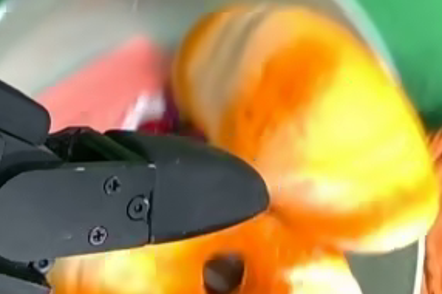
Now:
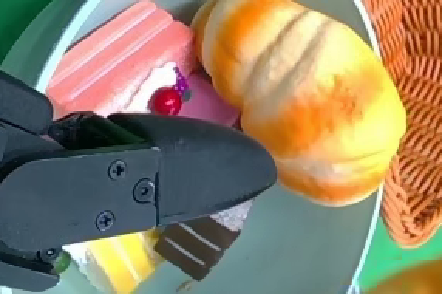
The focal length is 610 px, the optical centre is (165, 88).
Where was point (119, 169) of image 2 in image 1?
moved
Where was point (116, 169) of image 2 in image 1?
moved
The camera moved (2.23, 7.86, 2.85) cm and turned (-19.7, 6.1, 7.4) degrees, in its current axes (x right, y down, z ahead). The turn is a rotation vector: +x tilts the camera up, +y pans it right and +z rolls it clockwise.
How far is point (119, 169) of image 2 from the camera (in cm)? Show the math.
Match in image 1: it moved, so can't triangulate
Estimated depth ≈ 11.5 cm
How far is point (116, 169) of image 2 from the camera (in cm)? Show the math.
Match in image 1: it moved, so can't triangulate
Estimated depth ≈ 11.4 cm
